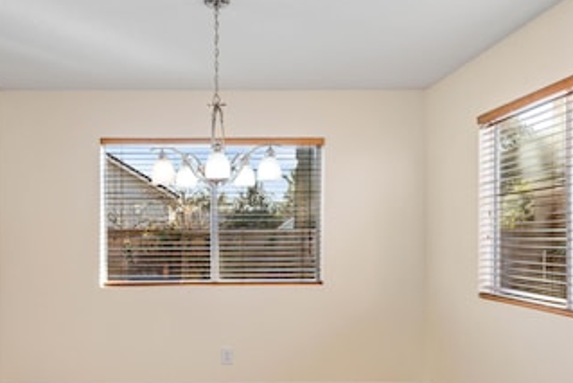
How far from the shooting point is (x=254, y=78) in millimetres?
4955

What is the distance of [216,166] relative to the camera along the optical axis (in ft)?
10.8

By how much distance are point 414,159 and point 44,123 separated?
316 cm

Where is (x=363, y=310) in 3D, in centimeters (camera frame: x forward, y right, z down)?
(535, 65, 102)

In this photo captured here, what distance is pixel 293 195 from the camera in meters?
5.44

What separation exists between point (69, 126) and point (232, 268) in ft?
6.05

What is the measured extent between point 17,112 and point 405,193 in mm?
3365

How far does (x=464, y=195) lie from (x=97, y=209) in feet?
9.55

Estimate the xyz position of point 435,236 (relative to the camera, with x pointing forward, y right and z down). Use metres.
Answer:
(5.25, 1.21, 0.38)

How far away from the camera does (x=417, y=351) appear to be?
213 inches

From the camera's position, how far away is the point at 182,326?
515 cm

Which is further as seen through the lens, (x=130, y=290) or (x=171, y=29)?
(x=130, y=290)

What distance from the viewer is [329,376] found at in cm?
526

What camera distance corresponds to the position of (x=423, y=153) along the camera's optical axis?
5.53 m

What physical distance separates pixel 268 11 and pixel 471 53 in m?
1.68

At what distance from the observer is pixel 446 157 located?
201 inches

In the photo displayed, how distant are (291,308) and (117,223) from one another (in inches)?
65.4

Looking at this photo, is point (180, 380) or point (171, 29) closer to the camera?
point (171, 29)

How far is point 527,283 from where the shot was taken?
13.2 feet

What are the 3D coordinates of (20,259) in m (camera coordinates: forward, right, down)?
(5.00, -2.24, 0.57)
